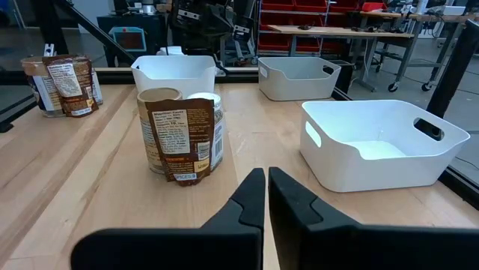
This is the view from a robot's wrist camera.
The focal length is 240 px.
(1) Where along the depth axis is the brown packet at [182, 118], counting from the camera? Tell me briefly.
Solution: The distance between the lens and the brown packet at [182, 118] is 0.29 meters.
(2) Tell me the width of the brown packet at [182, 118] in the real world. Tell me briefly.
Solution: From the image, the width of the brown packet at [182, 118] is estimated at 0.07 meters.
